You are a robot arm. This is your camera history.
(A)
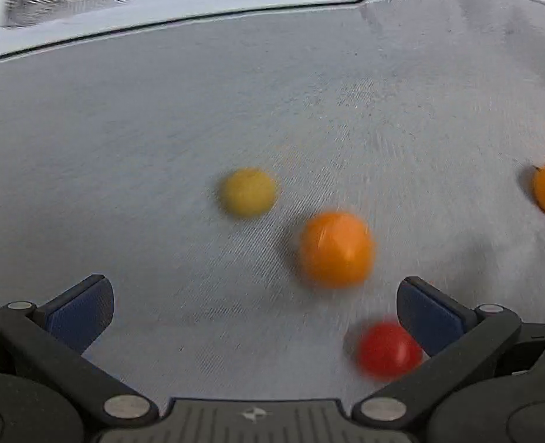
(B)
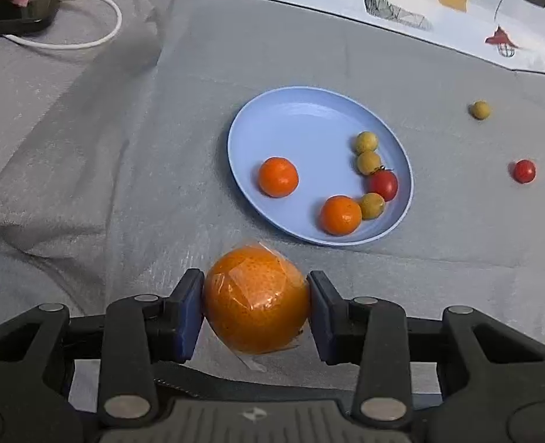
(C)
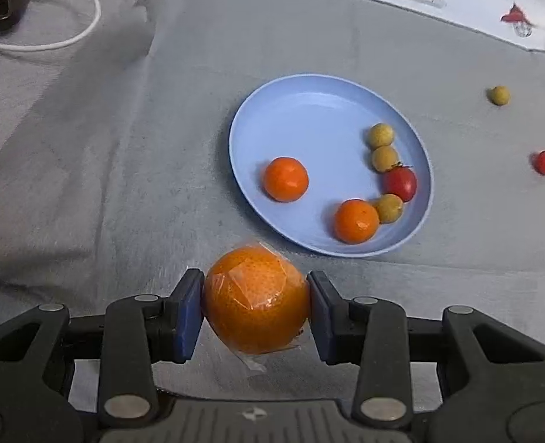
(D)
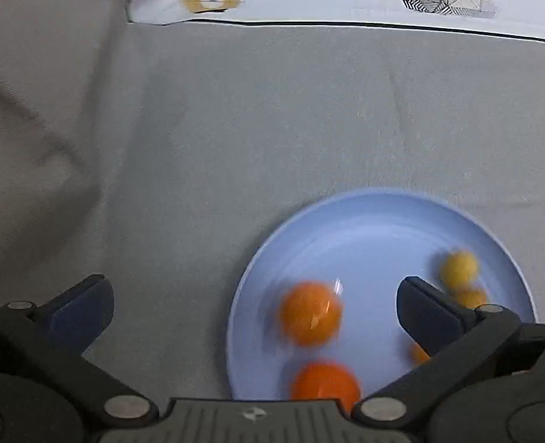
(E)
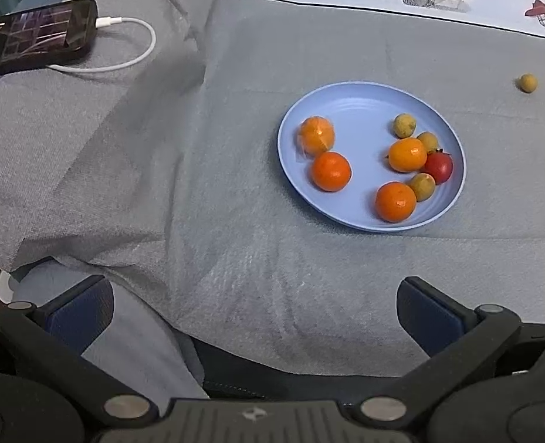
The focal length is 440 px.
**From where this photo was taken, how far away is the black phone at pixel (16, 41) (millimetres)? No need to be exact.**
around 294mm

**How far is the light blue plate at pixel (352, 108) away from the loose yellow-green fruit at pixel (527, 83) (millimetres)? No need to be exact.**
around 266mm

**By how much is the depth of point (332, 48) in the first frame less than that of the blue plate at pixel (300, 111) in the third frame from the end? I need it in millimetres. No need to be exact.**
150mm

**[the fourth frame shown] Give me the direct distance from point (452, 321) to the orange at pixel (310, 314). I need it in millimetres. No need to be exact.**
around 133mm

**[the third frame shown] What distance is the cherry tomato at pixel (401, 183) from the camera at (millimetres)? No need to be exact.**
around 388mm

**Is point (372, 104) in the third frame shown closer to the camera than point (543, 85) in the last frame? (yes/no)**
yes

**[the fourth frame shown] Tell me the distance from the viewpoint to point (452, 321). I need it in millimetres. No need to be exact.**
around 107mm

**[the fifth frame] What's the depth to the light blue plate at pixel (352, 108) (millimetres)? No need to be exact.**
around 475mm

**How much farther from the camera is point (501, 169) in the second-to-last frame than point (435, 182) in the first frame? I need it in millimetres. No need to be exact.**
79mm

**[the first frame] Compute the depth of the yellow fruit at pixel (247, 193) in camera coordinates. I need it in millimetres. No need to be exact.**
around 218mm

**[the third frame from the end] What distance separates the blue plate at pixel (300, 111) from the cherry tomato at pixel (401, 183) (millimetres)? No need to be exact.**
around 121mm

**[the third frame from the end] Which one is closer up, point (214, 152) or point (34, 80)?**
point (34, 80)

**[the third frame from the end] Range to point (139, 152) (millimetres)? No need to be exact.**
around 377mm

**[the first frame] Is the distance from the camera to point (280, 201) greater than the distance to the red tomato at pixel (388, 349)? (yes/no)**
yes

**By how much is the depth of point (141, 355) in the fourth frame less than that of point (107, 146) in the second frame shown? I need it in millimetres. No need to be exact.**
105mm

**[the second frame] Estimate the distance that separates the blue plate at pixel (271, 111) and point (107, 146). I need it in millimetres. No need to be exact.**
around 183mm

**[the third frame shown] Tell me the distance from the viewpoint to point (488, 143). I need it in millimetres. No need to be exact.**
around 469mm

